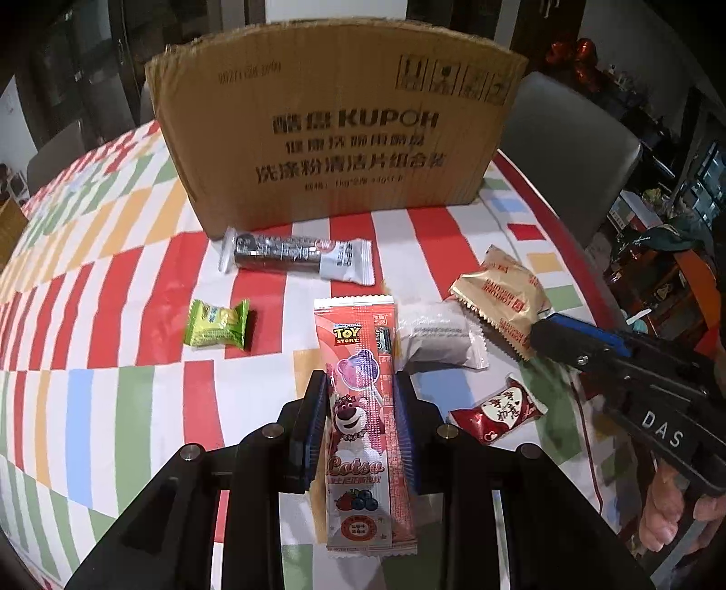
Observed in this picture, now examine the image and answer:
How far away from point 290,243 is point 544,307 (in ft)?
0.55

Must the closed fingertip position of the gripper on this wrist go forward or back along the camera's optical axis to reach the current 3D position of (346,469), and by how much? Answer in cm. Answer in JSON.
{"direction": "back", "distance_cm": 3.3}

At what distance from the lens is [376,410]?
0.358ft

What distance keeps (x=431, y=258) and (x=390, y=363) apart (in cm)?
10.5

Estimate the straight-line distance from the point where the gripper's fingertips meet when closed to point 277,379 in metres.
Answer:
0.05

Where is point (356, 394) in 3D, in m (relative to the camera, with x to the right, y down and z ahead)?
(-0.001, 0.035, 0.112)

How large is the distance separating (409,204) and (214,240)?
0.529ft

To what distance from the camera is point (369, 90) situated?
4.72 inches

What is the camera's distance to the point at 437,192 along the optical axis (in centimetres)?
20.9

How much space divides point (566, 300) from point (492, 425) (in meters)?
0.14

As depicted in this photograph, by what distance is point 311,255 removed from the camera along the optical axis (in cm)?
17.4

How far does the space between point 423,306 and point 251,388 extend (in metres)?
0.11

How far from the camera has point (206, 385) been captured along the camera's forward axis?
5.62 inches

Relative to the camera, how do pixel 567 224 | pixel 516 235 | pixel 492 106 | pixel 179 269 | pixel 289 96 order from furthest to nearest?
pixel 567 224
pixel 516 235
pixel 179 269
pixel 492 106
pixel 289 96

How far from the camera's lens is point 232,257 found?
179 millimetres

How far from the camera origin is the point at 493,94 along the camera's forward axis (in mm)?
126

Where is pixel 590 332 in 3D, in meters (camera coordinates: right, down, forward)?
(0.117, 0.012, 0.106)

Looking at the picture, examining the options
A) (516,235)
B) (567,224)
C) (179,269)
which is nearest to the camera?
(179,269)

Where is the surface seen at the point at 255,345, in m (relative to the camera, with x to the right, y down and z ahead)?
(-0.062, 0.022, 0.157)

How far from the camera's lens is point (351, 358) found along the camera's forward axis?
119mm

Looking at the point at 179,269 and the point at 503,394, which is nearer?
the point at 503,394

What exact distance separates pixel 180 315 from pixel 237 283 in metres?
0.05

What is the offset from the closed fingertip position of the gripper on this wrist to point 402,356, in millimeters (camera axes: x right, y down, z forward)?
(22, -11, 6)

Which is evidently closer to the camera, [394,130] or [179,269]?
[394,130]

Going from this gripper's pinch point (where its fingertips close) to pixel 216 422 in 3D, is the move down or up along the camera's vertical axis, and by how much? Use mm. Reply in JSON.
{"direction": "down", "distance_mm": 29}

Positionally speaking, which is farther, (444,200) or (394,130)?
(444,200)

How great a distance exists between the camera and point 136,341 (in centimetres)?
15.1
